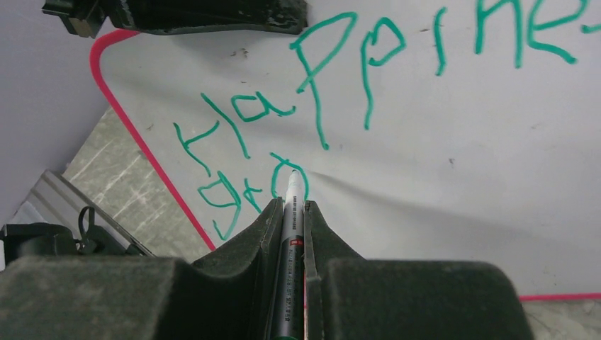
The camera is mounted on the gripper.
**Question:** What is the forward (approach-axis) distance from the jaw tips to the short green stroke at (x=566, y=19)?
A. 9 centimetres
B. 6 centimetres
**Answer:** B

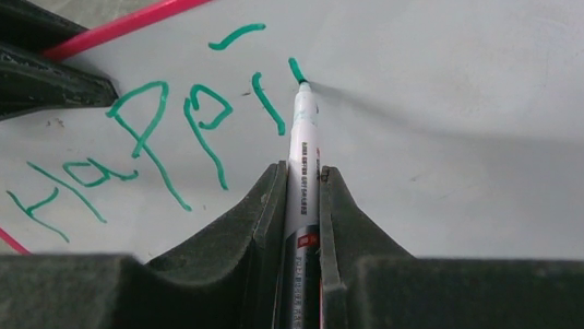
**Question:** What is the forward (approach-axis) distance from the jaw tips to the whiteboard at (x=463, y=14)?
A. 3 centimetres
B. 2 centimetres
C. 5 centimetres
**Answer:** C

